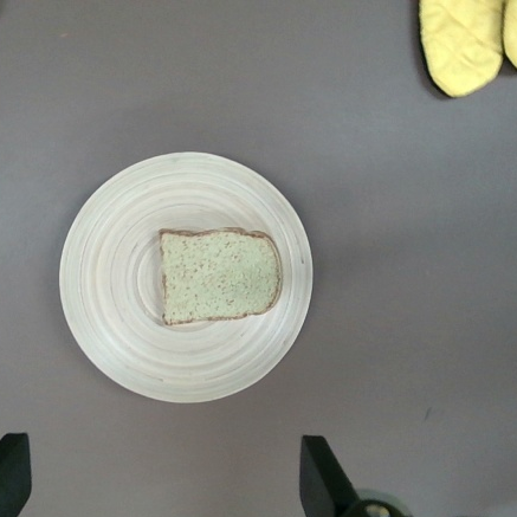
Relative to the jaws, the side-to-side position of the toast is 3.9 cm right.
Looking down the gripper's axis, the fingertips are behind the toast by 40.3 cm.
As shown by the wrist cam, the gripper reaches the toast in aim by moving up.
